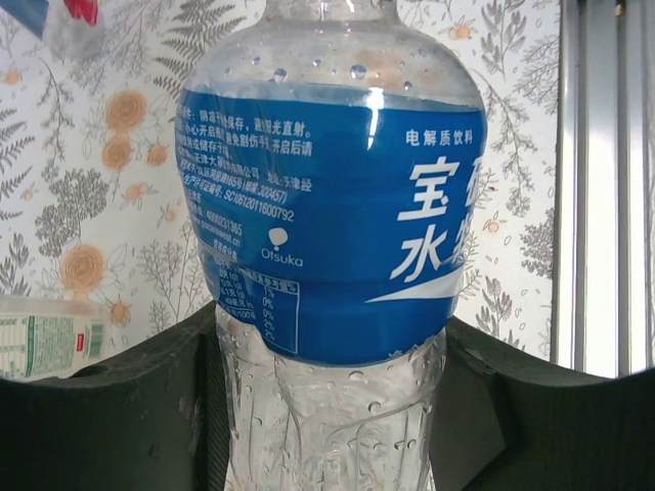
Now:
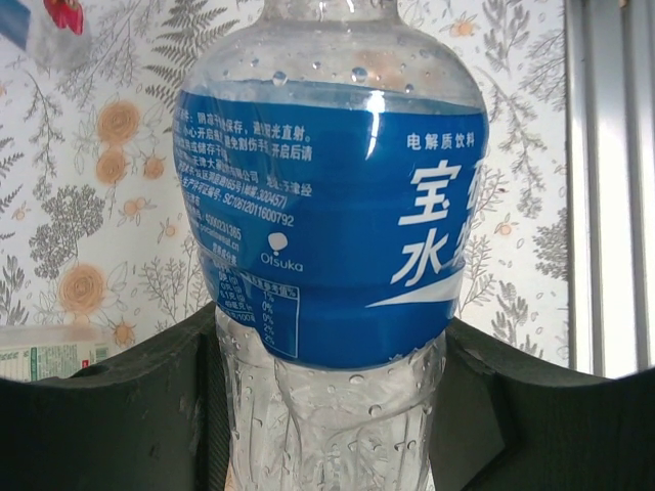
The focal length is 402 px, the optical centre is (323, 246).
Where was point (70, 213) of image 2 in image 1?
[75, 195]
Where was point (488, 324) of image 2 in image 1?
[473, 318]
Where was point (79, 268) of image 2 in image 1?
[81, 248]
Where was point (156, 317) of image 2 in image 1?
[151, 298]
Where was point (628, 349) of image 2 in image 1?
[610, 347]
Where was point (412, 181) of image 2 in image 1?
moved
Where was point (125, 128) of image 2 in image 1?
[132, 116]
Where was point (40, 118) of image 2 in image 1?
[52, 104]
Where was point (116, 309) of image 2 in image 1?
[114, 288]
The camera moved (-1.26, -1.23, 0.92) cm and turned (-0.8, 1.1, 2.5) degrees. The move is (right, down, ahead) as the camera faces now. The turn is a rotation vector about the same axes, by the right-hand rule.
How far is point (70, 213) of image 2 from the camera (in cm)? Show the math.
In image 1: (75, 195)
Lens distortion: small
Corrected for the turn = (75, 195) rotated by (0.8, -1.1, -2.5) degrees = (62, 200)
Disparity in y = 200 - 213 = -13 px
Pixels from centre = 200 - 246 = -46 px
Depth = (focal length * move down - pixels from centre * move ahead) / disparity = (402 * (-1.23) - (-46) * 0.92) / (-13) = (-494.46 - (-42.32)) / (-13) = -452.14 / (-13) = 34.8 cm
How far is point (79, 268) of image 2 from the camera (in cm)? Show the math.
In image 1: (81, 248)
Lens distortion: small
Corrected for the turn = (81, 248) rotated by (0.8, -1.1, -2.5) degrees = (71, 253)
Disparity in y = 253 - 268 = -15 px
Pixels from centre = 253 - 246 = 7 px
Depth = (focal length * move down - pixels from centre * move ahead) / disparity = (402 * (-1.23) - 7 * 0.92) / (-15) = (-494.46 - 6.44) / (-15) = -500.9 / (-15) = 33.4 cm
